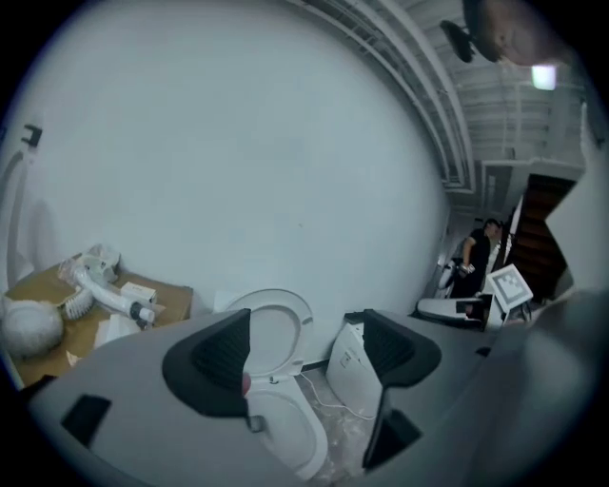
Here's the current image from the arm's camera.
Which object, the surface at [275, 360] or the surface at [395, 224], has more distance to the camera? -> surface at [395, 224]
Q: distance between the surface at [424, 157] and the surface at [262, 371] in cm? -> 238.3
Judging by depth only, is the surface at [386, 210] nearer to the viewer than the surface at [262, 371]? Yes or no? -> no
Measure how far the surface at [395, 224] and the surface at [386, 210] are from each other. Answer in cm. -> 18.9
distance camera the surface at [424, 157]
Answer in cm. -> 127.5
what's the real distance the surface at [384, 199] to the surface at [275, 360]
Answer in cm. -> 118.7
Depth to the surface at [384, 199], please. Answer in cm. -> 97.5
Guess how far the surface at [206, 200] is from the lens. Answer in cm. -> 47.3
